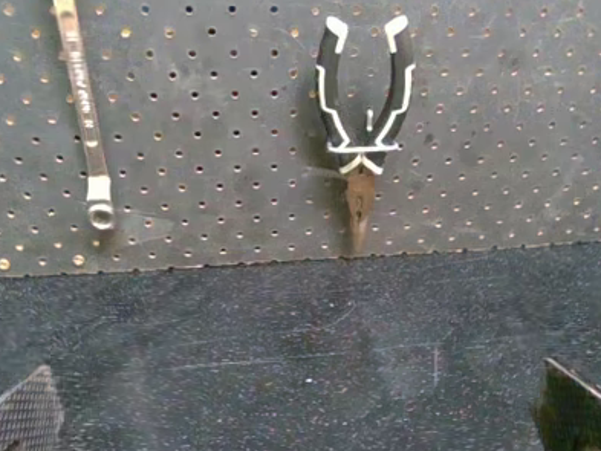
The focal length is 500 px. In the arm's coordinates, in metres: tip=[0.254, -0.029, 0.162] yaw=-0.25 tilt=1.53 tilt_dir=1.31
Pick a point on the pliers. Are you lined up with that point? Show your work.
Pliers: pixel (361, 147)
Going straight down, the gripper lands: below the image
Offset right in the image: about 0.037 m
Offset up in the image: about 0.235 m
Image right, in the arm's axes = (cos(yaw), sin(yaw)) = (cos(-0.25), sin(-0.25)) = (0.969, -0.247)
Image up, in the arm's axes = (-sin(yaw), cos(yaw)) = (0.247, 0.969)
Move = offset right * image right + offset up * image up = 0.037 * (0.969, -0.247) + 0.235 * (0.247, 0.969) = (0.094, 0.219) m
New position = tip + move = (0.254, -0.029) + (0.094, 0.219) = (0.348, 0.190) m
Distance to move = sqrt(0.094^2 + 0.219^2) = 0.238 m
Lined up (within 0.02 m)? 0.238 >= 0.02, so no
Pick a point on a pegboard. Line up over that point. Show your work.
Pegboard: pixel (592, 132)
Going straight down, the gripper lands: below the image
Offset right in the image: about 0.217 m
Offset up in the image: about 0.301 m
Image right, in the arm's axes = (cos(yaw), sin(yaw)) = (cos(-0.25), sin(-0.25)) = (0.969, -0.247)
Image up, in the arm's axes = (-sin(yaw), cos(yaw)) = (0.247, 0.969)
Move = offset right * image right + offset up * image up = 0.217 * (0.969, -0.247) + 0.301 * (0.247, 0.969) = (0.285, 0.238) m
New position = tip + move = (0.254, -0.029) + (0.285, 0.238) = (0.539, 0.209) m
Distance to move = sqrt(0.285^2 + 0.238^2) = 0.371 m
Lined up before moving (within 0.02 m)? 0.371 >= 0.02, so no
